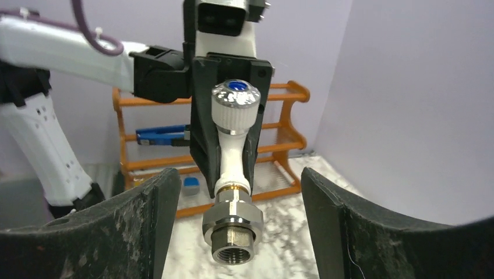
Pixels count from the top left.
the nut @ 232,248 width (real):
2.4 centimetres
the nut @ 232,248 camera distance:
15.8 centimetres
